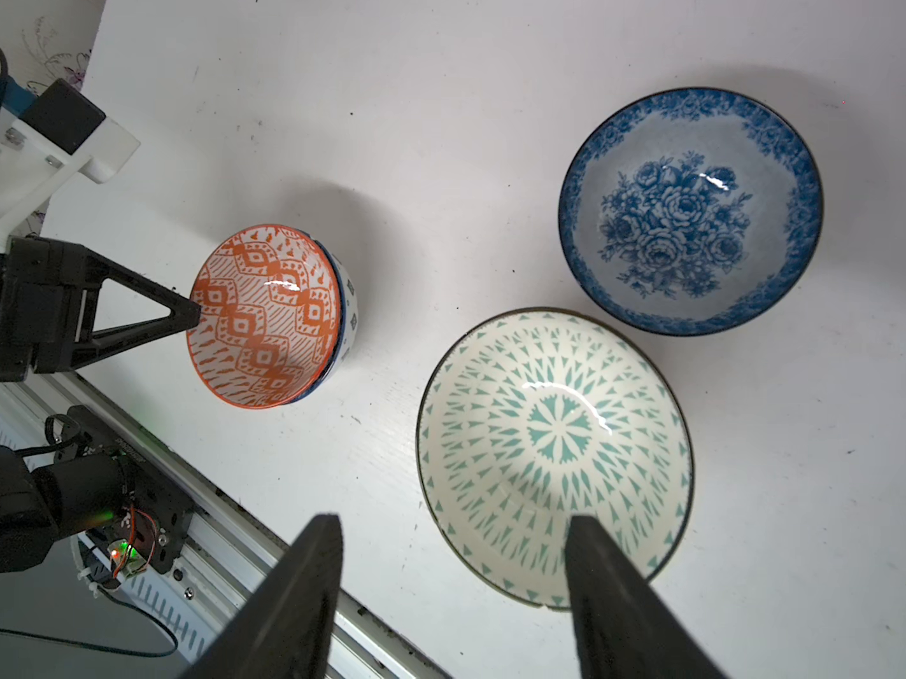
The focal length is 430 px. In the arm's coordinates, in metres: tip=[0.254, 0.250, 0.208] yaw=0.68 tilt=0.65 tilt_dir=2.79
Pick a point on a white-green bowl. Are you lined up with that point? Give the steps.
White-green bowl: pixel (549, 431)
Where the gripper would land if lowered straight down: (545, 420)
Gap right in the image ≈ 0.002 m
Gap up in the image ≈ -0.005 m
Image right, in the arm's axes = (cos(yaw), sin(yaw)) = (cos(0.68), sin(0.68)) = (0.778, 0.629)
Image up, in the arm's axes = (-sin(yaw), cos(yaw)) = (-0.629, 0.778)
Move = gap right · image right + gap up · image up = 0.002 · (0.778, 0.629) + (-0.005) · (-0.629, 0.778) = (0.005, -0.003) m
Goal = tip + move = (0.254, 0.250) + (0.005, -0.003) = (0.259, 0.247) m
Distance to move = √(0.005² + (-0.003)²) = 0.006 m
Lined up (within 0.02 m)? 0.006 < 0.02, so yes
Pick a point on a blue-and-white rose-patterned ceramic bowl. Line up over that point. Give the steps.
Blue-and-white rose-patterned ceramic bowl: pixel (693, 189)
Where the gripper would land if lowered straight down: (545, 420)
Gap right in the image ≈ 0.081 m
Gap up in the image ≈ 0.122 m
Image right, in the arm's axes = (cos(yaw), sin(yaw)) = (cos(0.68), sin(0.68)) = (0.778, 0.629)
Image up, in the arm's axes = (-sin(yaw), cos(yaw)) = (-0.629, 0.778)
Move = gap right · image right + gap up · image up = 0.081 · (0.778, 0.629) + 0.122 · (-0.629, 0.778) = (-0.014, 0.146) m
Goal = tip + move = (0.254, 0.250) + (-0.014, 0.146) = (0.240, 0.396) m
Distance to move = √((-0.014)² + 0.146²) = 0.147 m
Lined up before the move (within 0.02 m)? 0.147 ≥ 0.02, so no
